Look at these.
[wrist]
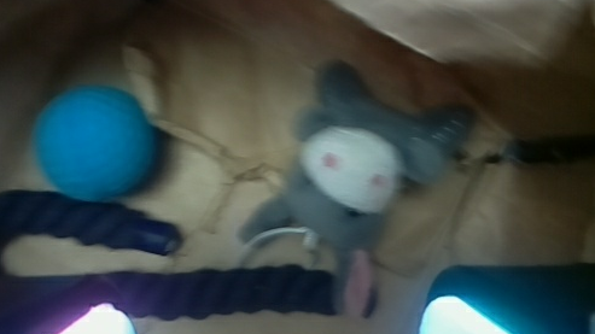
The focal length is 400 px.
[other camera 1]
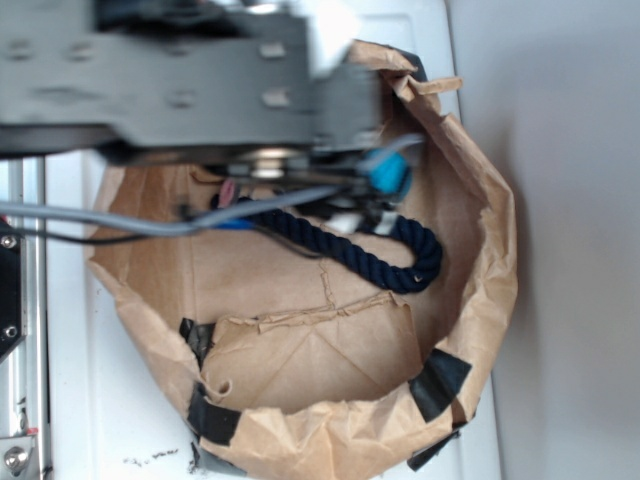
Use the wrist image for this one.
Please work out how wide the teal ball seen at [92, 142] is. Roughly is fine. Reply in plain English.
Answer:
Width-wise, the teal ball seen at [92, 142] comes in at 4 cm.
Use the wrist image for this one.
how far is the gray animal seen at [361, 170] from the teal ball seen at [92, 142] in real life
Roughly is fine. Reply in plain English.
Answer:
Measured point to point, the teal ball seen at [92, 142] and the gray animal seen at [361, 170] are 9 cm apart.
